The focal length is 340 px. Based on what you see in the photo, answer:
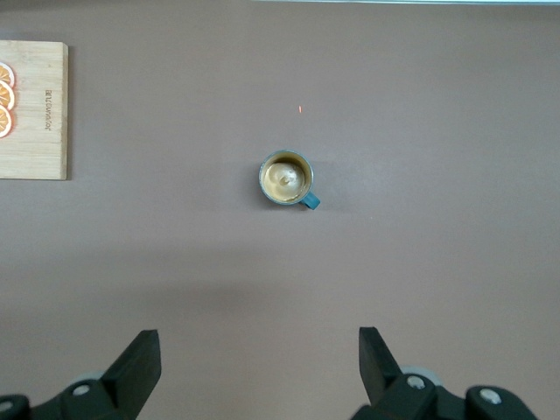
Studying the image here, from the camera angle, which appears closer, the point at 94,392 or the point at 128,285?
the point at 94,392

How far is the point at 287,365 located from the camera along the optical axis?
61.1 cm

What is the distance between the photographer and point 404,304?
1.997 ft

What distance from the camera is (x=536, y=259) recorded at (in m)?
0.607

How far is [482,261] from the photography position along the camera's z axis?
1.991 feet

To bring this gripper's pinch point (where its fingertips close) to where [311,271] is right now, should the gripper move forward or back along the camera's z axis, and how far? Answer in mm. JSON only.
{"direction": "forward", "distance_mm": 443}

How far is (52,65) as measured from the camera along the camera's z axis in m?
0.581

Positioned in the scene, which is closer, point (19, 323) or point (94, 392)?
point (94, 392)

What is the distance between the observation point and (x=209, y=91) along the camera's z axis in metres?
0.600

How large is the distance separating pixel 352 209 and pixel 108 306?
0.474m

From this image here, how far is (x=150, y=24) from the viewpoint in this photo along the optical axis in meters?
0.597

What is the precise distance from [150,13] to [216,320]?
22.09 inches

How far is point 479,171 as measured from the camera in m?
0.603

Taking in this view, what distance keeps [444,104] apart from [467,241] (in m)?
0.250

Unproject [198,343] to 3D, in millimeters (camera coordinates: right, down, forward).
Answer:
(-152, 239, 610)

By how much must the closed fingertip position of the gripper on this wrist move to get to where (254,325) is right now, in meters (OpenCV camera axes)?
(-0.040, 0.145, 0.445)

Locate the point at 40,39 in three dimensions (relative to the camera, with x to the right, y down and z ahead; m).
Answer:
(-0.429, -0.305, 0.596)

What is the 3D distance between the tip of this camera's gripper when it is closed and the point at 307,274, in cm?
45.0

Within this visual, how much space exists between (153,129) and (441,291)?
0.593 metres

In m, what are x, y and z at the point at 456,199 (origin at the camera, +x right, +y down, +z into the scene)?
(0.312, -0.022, 0.604)

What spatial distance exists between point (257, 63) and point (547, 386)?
2.571 ft

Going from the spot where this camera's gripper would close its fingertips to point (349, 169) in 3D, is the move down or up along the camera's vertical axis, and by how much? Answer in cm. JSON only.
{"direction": "up", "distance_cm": 13.5}

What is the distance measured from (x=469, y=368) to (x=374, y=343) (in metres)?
0.616

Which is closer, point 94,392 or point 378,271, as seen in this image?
point 94,392

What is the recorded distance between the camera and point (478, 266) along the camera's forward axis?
0.607 metres
